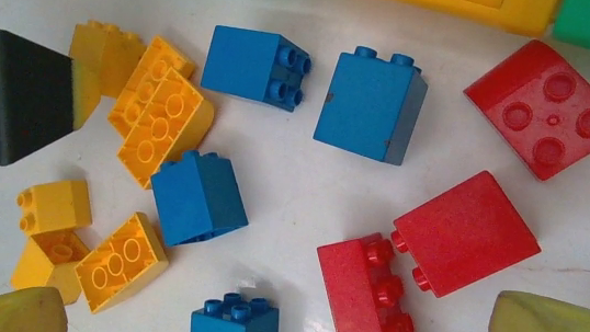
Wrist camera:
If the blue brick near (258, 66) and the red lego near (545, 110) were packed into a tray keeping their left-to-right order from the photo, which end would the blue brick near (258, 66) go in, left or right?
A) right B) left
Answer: B
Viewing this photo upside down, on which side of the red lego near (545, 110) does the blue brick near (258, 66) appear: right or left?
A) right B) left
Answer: A
